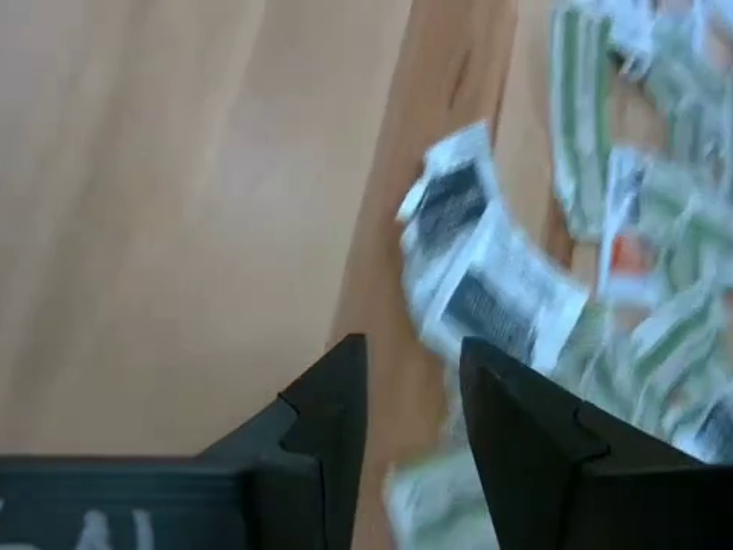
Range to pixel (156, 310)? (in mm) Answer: Roughly 123 millimeters.
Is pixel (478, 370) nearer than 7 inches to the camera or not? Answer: Yes.
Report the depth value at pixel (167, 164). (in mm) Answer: Roughly 128 millimeters.
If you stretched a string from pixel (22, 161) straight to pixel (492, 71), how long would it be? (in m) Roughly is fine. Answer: Roughly 0.15 meters.
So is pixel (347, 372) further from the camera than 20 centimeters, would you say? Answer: No.
